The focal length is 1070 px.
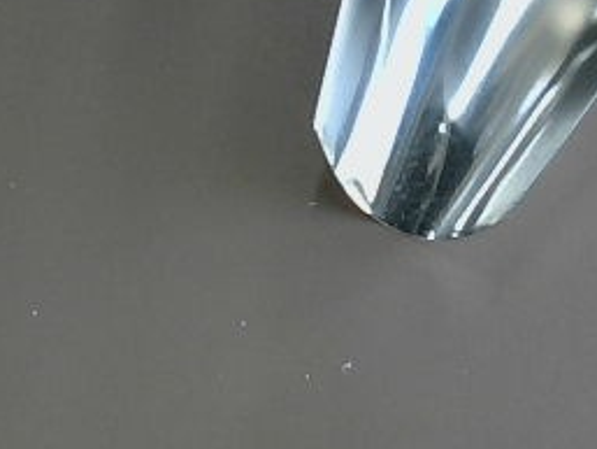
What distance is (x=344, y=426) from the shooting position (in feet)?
1.079

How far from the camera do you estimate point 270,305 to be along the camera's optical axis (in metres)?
0.343

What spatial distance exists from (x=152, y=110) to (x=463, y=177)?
108mm

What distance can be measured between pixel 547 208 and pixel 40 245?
16.4 centimetres

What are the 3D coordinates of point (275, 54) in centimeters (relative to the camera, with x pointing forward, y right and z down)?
(36.7, -0.7, -5.7)

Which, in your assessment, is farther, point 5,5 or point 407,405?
point 5,5

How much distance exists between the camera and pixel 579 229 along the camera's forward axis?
1.109 ft

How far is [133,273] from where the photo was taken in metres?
0.351

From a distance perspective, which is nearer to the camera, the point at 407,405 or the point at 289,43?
the point at 407,405

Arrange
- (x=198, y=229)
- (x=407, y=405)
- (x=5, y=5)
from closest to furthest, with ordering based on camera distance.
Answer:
1. (x=407, y=405)
2. (x=198, y=229)
3. (x=5, y=5)

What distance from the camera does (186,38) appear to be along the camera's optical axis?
1.222 feet

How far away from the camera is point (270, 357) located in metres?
0.338

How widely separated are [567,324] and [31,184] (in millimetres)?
180

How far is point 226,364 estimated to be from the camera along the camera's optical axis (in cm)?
33.9

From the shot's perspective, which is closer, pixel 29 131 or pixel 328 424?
pixel 328 424

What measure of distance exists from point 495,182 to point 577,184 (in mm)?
34

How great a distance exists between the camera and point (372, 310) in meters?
0.338

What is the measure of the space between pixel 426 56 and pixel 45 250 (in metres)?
0.137

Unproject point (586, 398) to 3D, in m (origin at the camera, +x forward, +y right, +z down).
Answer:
(0.323, 0.089, 0.054)

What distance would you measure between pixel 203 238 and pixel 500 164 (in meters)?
0.098

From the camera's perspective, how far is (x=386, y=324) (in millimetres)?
337

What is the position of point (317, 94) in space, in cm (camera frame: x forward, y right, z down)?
(36.2, 0.6, -4.3)

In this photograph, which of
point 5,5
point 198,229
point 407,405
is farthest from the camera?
point 5,5
